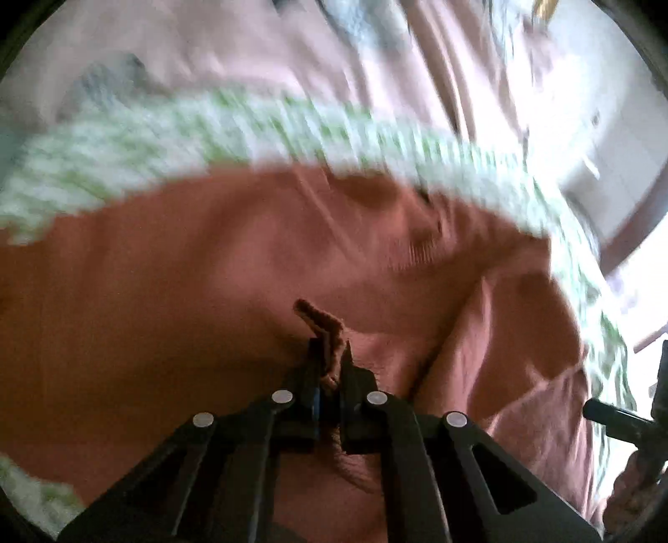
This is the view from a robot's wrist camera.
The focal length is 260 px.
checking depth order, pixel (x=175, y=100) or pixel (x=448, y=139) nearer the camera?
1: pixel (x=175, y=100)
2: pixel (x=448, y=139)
1: pixel (x=175, y=100)
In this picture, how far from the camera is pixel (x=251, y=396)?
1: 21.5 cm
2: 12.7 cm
2: 12.7 cm
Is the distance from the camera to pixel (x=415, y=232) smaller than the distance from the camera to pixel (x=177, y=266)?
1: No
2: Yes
1: No
